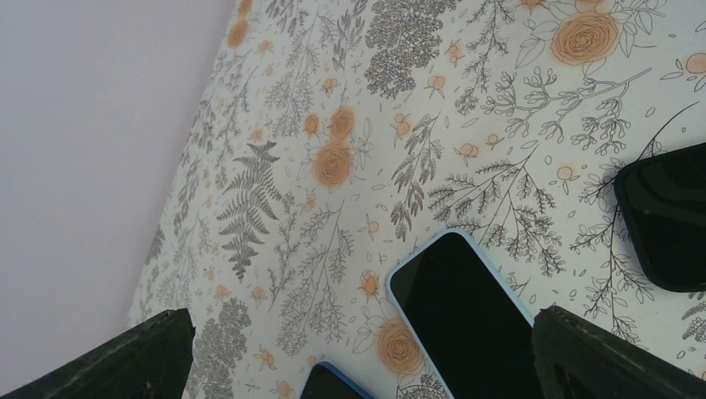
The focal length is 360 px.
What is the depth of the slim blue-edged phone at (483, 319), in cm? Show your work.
Actual span ≈ 7.5 cm
Endpoints: (426, 356), (518, 298)
Apparent span = √((518 − 426)² + (356 − 298)²) = 109 px
Distance from the camera = focal length × actual span / apparent span = 360 × 7.5 / 109 = 24.8 cm
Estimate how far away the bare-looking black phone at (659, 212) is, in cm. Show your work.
Actual span ≈ 7.5 cm
Endpoints: (659, 155), (659, 286)
Apparent span = 286 − 155 = 131 px
Distance from the camera = focal length × actual span / apparent span = 360 × 7.5 / 131 = 20.6 cm
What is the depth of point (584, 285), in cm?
22.1
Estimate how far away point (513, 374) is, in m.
0.22
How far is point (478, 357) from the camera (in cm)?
23.5
